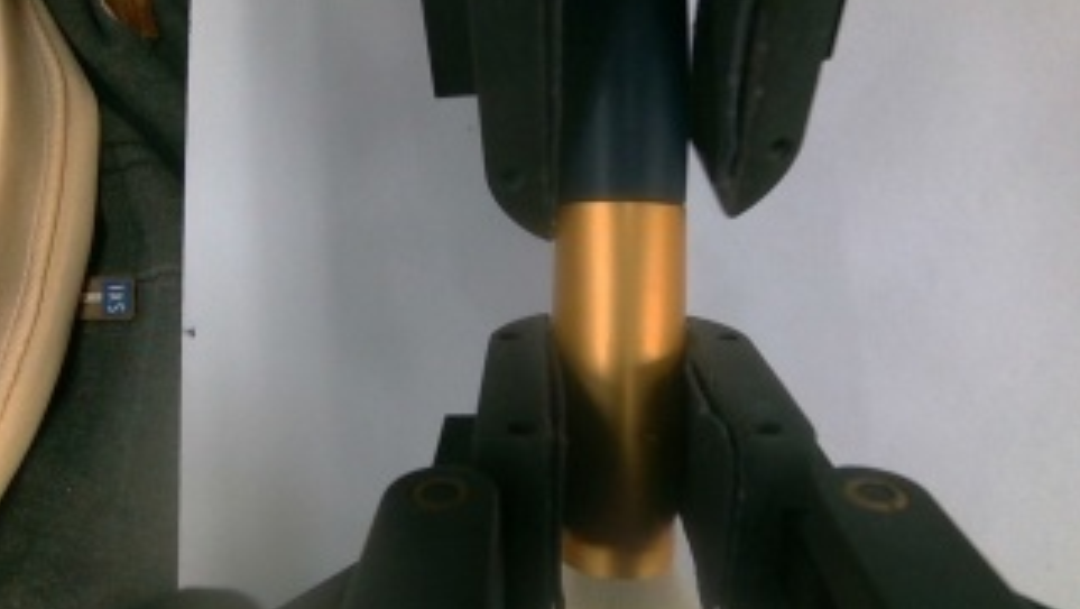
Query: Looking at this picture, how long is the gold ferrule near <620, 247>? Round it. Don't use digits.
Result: four centimetres
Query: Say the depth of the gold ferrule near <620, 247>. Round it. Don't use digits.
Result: eight centimetres
